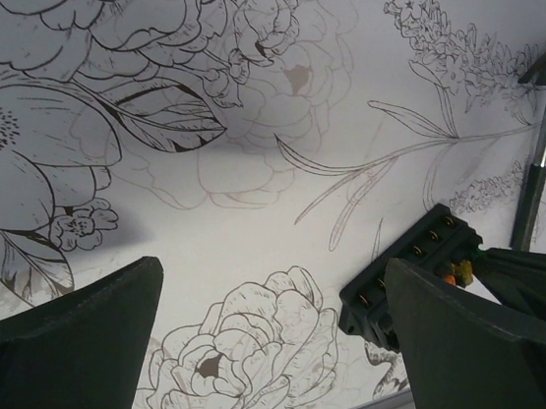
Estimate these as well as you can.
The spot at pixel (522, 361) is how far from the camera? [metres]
Depth: 0.065 metres.
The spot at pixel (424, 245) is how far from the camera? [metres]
Depth: 0.242 metres.
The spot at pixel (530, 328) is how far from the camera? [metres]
Depth: 0.076 metres.
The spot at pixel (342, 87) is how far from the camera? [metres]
Depth: 0.189 metres.
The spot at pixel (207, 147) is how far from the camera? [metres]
Depth: 0.164 metres.
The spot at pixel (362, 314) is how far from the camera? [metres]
Depth: 0.227 metres.
